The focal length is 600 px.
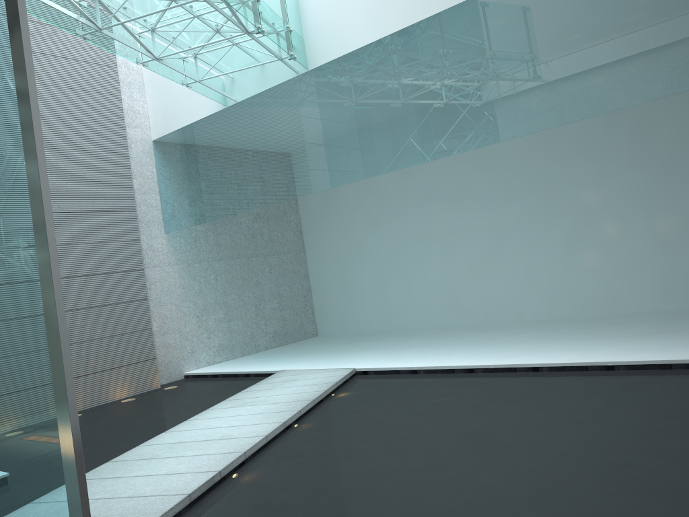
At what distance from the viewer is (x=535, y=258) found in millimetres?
6457

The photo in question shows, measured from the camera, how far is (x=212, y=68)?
571 cm

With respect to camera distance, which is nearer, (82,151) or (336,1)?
(336,1)

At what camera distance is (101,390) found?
5.69 meters

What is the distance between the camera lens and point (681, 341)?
13.5 feet

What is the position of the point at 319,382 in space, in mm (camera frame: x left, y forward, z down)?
(195, 4735, 1144)

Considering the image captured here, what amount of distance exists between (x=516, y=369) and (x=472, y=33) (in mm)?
2432

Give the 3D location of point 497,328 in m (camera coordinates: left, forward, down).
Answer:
(-1.62, 6.31, 0.96)

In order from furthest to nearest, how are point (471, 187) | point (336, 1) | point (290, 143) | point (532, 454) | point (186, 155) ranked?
point (471, 187)
point (186, 155)
point (290, 143)
point (336, 1)
point (532, 454)

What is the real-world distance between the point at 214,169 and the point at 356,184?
2299mm

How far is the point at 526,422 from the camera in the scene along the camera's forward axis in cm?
301

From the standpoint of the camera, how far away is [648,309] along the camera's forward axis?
5796 mm

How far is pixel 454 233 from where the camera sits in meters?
7.04

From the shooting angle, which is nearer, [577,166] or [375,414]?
[375,414]

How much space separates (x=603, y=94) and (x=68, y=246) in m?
4.76

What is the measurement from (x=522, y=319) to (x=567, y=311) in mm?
507

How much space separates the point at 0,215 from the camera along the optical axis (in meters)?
2.24

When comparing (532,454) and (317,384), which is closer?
(532,454)

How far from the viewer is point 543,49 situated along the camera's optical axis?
402cm

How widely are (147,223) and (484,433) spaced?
4.77m

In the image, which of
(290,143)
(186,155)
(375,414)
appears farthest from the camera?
(186,155)

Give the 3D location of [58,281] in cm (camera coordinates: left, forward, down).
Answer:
(96, 201, 15)

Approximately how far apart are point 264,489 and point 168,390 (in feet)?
11.8
